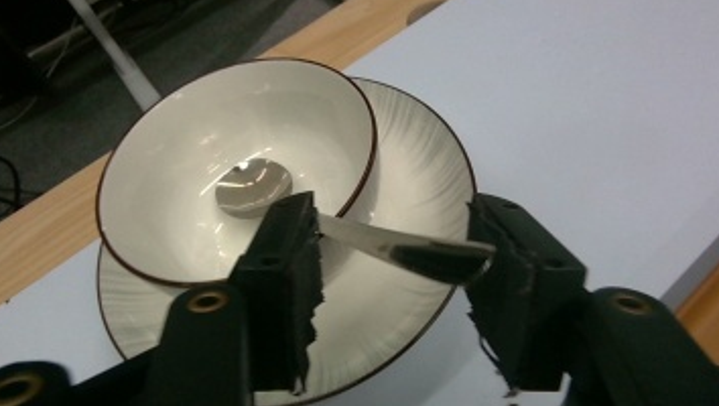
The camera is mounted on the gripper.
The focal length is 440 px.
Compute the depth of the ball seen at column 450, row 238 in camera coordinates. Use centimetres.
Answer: Not visible.
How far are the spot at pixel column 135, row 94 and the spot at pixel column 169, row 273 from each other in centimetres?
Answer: Approx. 147.7 centimeters.
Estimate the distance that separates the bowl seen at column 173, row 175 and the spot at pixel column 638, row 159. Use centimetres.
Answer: Approx. 22.8 centimeters.
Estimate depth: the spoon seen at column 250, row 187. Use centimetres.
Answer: Approx. 21.3 centimeters.
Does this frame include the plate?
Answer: Yep.
